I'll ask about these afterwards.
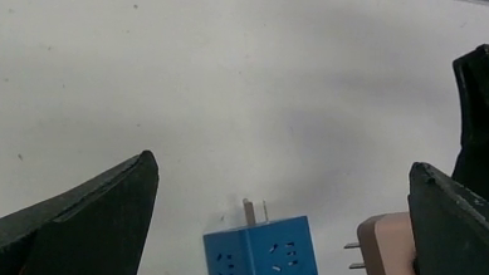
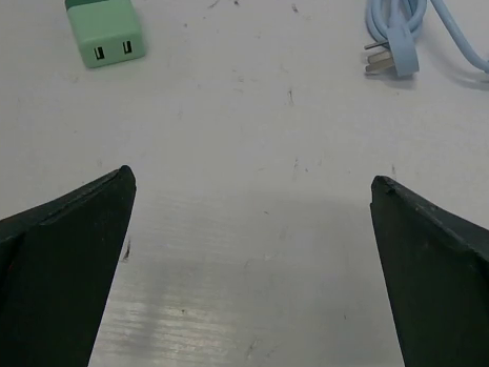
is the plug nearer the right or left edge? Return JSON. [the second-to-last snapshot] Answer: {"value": "right"}
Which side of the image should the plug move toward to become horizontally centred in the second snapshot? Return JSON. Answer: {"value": "right"}
